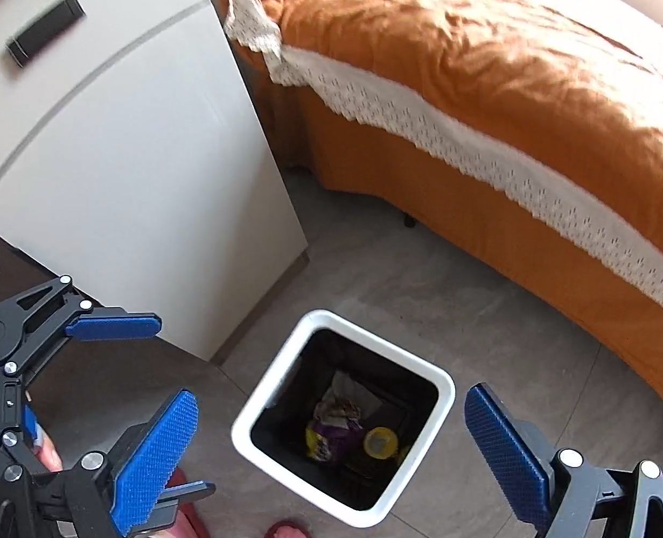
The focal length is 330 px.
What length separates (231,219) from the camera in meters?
0.489

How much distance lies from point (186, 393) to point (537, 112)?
1.380 feet

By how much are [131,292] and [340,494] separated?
1.250 ft

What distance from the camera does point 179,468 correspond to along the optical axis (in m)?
0.596

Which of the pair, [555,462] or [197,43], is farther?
[197,43]

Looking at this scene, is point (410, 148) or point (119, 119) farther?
point (410, 148)

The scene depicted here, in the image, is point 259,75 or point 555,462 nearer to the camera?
point 555,462

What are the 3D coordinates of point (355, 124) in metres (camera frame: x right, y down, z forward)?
(0.038, -0.238, 0.503)

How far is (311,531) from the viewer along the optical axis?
505 mm

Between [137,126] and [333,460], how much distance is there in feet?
1.840

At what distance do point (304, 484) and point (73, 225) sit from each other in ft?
1.265

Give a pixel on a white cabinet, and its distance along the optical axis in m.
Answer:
(116, 162), 0.287 m

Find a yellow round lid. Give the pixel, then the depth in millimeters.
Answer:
(380, 441), 501 millimeters

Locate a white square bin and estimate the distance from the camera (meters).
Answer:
(278, 372), 0.379 meters

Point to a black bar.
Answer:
(43,30)

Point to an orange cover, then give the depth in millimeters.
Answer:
(520,81), 304 millimeters

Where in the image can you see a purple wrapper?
(332,436)

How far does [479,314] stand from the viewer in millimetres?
668

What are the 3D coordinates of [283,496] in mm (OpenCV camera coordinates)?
(-98, 458, 549)

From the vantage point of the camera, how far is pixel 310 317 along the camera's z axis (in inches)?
16.02

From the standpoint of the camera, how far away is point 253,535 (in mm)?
510

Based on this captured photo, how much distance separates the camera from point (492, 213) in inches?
18.40

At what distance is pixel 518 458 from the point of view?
0.065 meters
